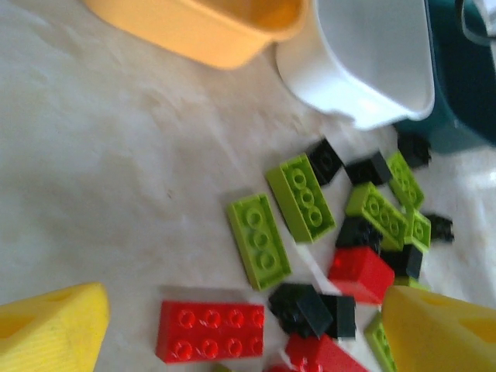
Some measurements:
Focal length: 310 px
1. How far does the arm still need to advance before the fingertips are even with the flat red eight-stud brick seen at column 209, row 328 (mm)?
53 mm ahead.
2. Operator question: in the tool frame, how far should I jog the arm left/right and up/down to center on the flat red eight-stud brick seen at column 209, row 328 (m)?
Go 0.020 m left and 0.079 m down.
